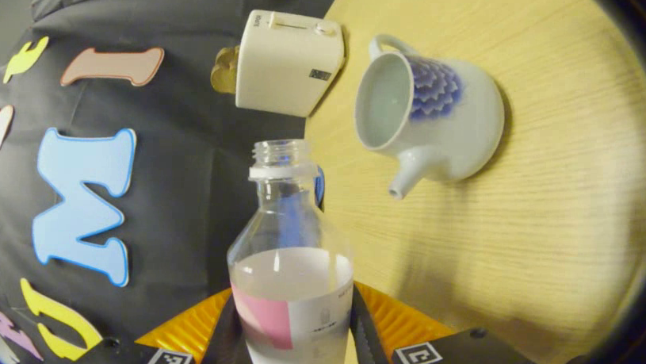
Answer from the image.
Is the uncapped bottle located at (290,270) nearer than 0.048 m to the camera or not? No
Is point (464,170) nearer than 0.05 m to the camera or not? No
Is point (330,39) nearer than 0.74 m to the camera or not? Yes
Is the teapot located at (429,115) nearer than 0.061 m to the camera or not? No
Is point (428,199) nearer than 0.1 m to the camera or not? No
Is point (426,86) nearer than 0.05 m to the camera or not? No
